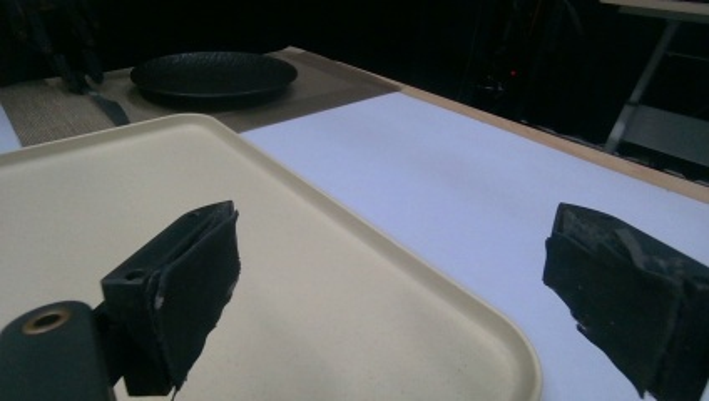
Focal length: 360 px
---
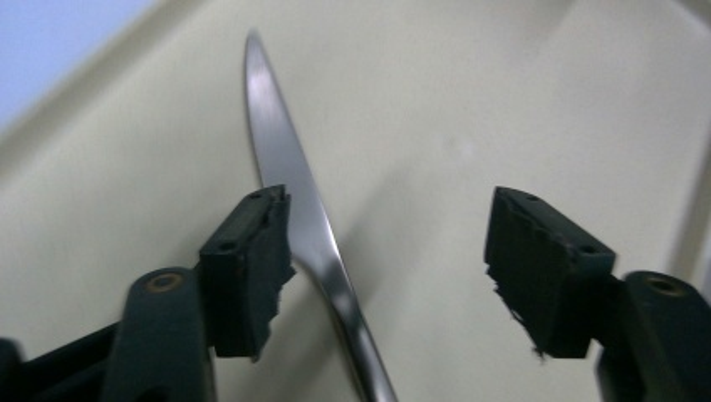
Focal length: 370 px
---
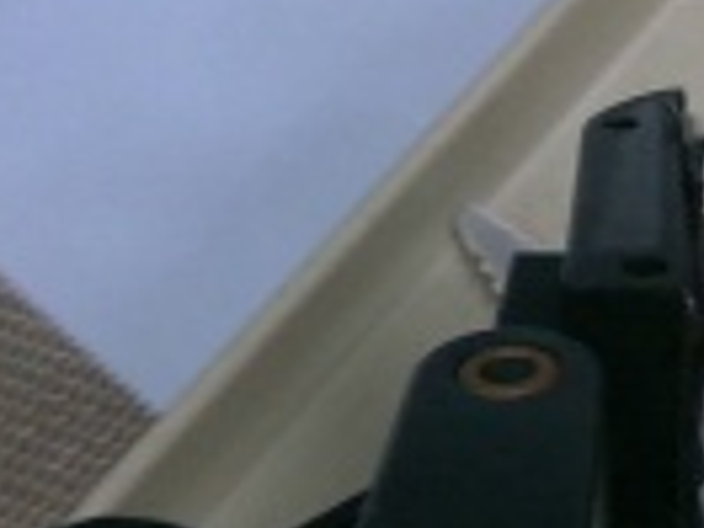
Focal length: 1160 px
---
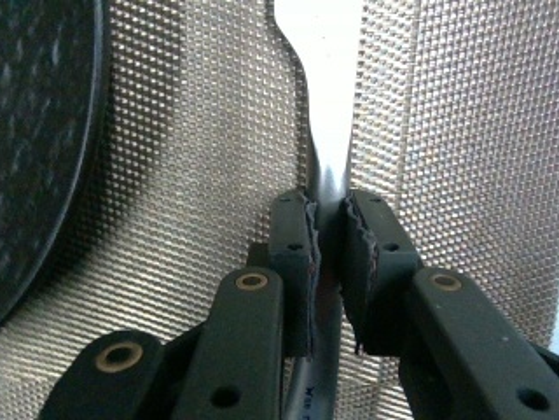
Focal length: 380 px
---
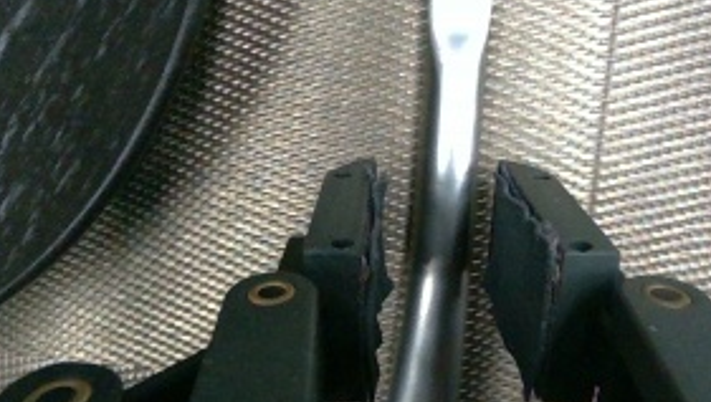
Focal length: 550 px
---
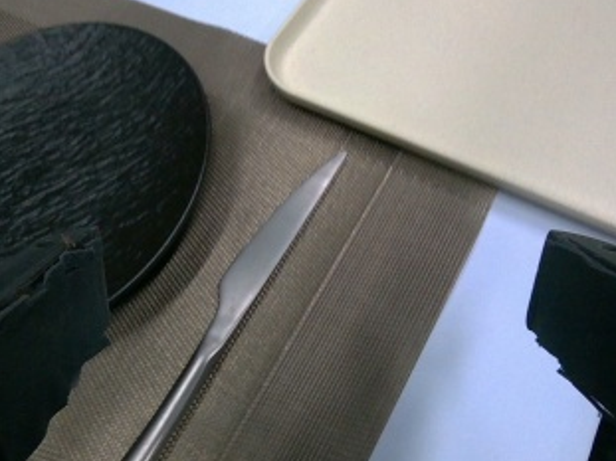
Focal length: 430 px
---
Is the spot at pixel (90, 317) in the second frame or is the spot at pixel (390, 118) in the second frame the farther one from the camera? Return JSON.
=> {"answer": "spot at pixel (390, 118) in the second frame"}
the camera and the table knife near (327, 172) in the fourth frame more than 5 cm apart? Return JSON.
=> {"answer": true}
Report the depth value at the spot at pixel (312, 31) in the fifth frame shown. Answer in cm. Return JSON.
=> {"answer_cm": 11.2}
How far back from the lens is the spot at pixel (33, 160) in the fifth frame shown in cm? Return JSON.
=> {"answer_cm": 10.6}
